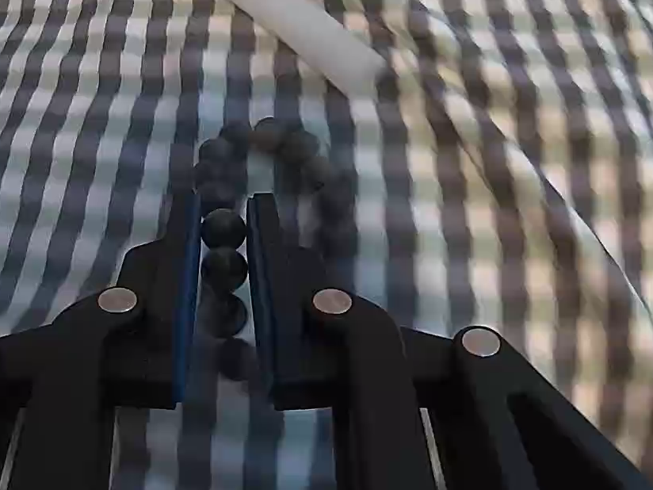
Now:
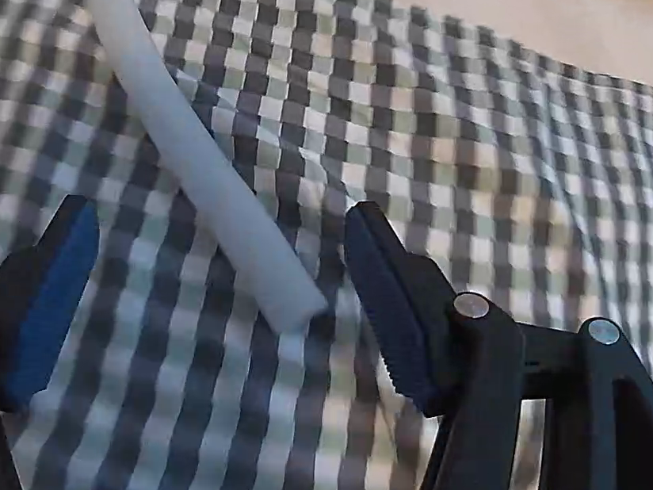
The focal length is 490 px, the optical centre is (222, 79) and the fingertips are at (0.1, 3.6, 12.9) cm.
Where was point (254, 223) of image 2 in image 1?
[304, 12]
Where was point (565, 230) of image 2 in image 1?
out of view
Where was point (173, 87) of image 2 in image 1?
out of view
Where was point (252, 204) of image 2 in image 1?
[299, 1]
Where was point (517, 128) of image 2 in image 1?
out of view
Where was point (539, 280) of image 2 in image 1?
[579, 21]
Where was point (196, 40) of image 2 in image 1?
out of view
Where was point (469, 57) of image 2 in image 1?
out of view
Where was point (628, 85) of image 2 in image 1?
out of view
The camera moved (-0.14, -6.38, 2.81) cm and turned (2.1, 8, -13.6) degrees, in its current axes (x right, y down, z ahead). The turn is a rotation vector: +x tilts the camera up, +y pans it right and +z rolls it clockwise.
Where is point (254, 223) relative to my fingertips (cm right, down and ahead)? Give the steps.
In image 1: (304, 12)
Lens distortion: small
With the camera's turn undone = (304, 12) rotated by (-2.1, -8, 13.6) degrees = (246, 44)
Shift in y = 44 - 223 = -179 px
Pixels from centre = 44 - 79 = -35 px
Depth = (focal length · move down - pixels from centre · move ahead) / shift = (490 · (-6.38) - (-35) · 2.81) / (-179) = (-3126.2 - (-98.35)) / (-179) = -3027.85 / (-179) = 16.9 cm
Right of the camera = (x - centre x) · depth / focal length = (254 - 222) · 16.9 / 490 = 1.1 cm
Down from the camera = (y - centre y) · depth / focal length = (223 - 79) · 16.9 / 490 = 5.0 cm
From the fingertips = (right, down, depth) - fingertips = (1.1, 5.0, 16.9) - (0.1, 3.6, 12.9) = (1.0, 1.4, 4.0) cm
If I closed now, would that point be between the fingertips? no
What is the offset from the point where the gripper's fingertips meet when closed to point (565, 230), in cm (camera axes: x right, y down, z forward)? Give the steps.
In image 1: out of view, so can't triangulate
Estimated depth ≈ 16.0 cm
Right of the camera ≈ 14.3 cm
Down from the camera ≈ 6.3 cm
From the fingertips = (right, down, depth) - fingertips = (14.3, 6.3, 16.0) - (0.1, 3.6, 12.9) = (14.2, 2.7, 3.1) cm
If I closed now, would that point be between the fingertips? no
